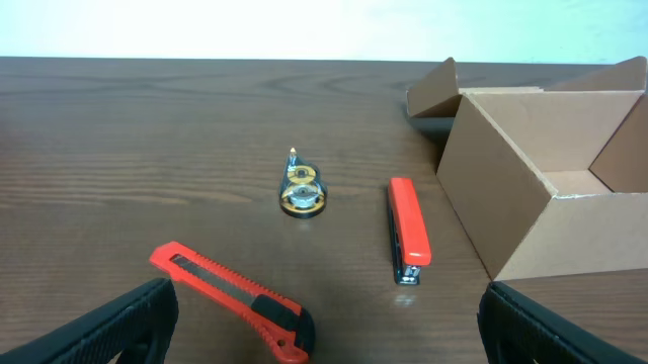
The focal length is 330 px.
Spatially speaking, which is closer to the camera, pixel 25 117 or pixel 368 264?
pixel 368 264

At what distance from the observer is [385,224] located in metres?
0.305

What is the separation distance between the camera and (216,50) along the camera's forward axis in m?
0.560

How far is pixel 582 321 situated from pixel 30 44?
80.6cm

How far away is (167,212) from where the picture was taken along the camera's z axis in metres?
0.304

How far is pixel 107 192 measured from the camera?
1.048 feet

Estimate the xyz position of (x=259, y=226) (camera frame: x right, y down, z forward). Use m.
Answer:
(-0.061, 0.040, 0.297)

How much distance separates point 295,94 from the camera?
48.4 cm

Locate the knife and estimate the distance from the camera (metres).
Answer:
(232, 298), 0.235 metres

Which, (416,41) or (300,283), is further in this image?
(416,41)

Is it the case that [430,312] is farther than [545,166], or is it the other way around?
[545,166]

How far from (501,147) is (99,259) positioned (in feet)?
1.069

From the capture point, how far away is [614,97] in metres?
0.302

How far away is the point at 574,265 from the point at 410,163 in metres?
0.178

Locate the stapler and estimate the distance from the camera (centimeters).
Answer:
[407, 232], 24.7 centimeters

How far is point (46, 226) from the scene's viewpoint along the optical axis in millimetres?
285

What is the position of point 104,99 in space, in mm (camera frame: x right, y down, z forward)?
(-307, -115, 449)

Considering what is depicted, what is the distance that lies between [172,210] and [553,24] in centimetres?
67.3

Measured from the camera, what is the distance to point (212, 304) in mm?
241
